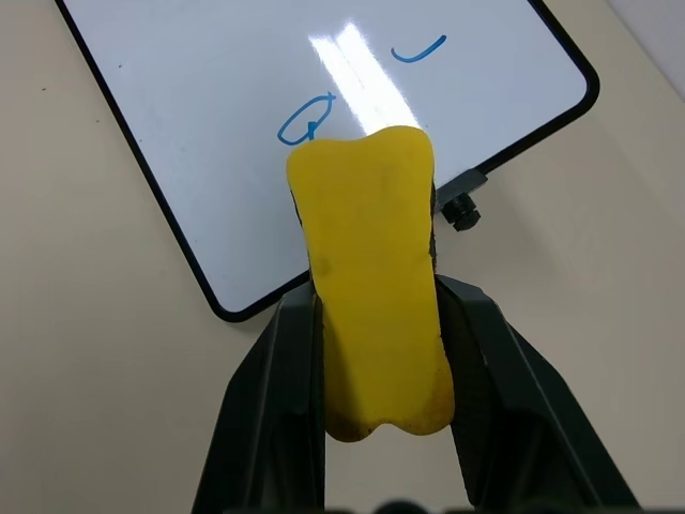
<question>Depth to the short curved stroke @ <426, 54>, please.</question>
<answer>Roughly 0.184 m</answer>
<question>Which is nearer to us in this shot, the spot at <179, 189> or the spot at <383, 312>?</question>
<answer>The spot at <383, 312></answer>
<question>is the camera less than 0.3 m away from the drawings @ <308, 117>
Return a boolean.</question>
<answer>True</answer>
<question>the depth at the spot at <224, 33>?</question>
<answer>Roughly 0.206 m</answer>
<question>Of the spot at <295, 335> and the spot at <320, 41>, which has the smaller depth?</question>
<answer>The spot at <295, 335></answer>
